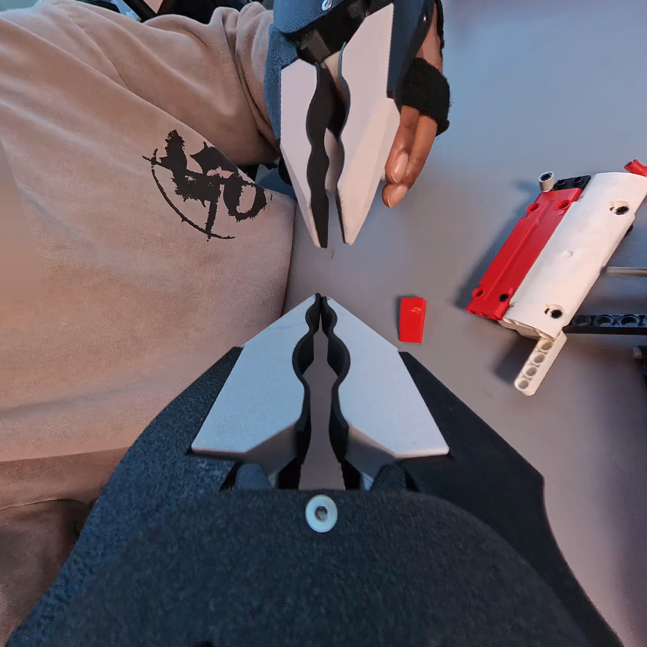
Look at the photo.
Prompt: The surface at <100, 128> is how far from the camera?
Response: 26.1 centimeters from the camera.

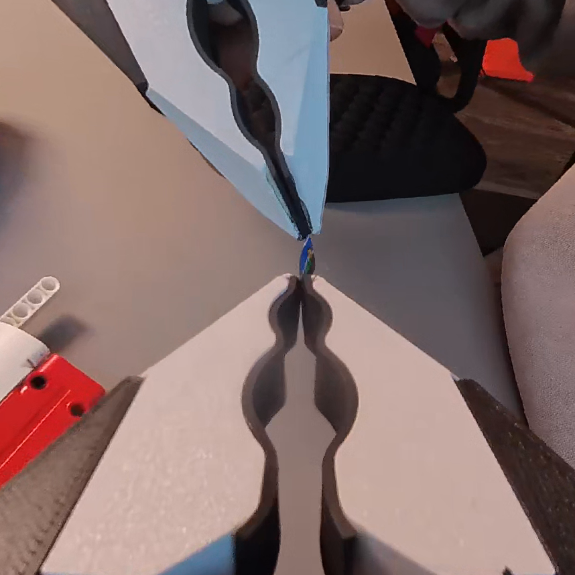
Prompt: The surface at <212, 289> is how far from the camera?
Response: 26.0 centimeters from the camera.

